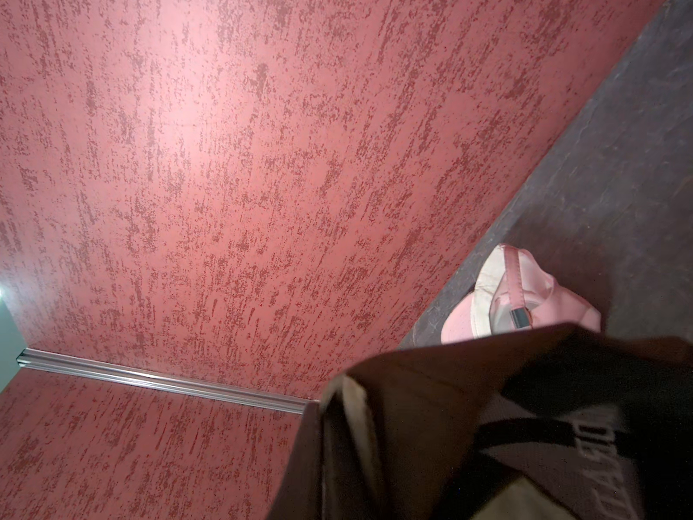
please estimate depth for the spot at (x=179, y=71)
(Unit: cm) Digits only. 37
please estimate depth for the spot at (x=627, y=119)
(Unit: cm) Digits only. 40
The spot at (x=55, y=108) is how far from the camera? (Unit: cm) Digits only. 38
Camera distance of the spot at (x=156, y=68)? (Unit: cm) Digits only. 37
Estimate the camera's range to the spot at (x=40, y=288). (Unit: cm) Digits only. 59
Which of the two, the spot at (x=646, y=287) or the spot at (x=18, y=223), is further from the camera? spot at (x=18, y=223)
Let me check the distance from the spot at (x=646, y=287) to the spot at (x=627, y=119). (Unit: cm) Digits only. 20
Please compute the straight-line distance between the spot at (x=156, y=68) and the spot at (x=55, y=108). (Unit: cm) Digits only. 17
